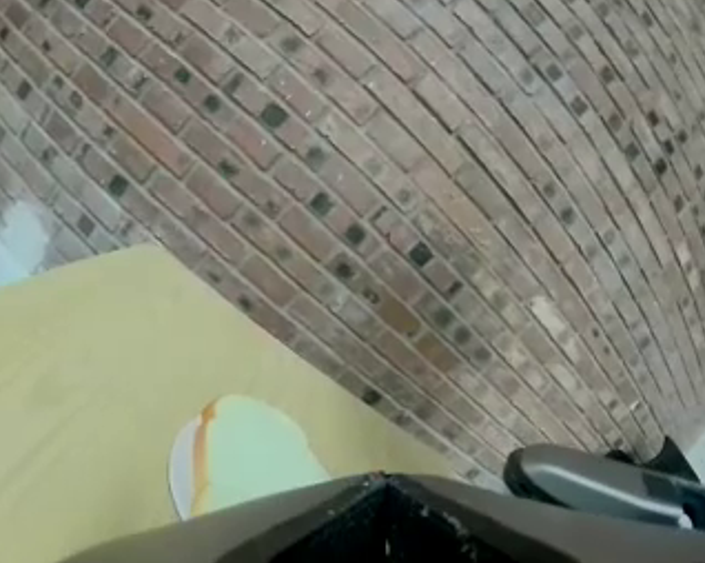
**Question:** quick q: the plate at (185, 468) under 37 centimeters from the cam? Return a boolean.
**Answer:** True

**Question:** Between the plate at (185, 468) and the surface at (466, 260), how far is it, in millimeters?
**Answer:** 607 millimeters.

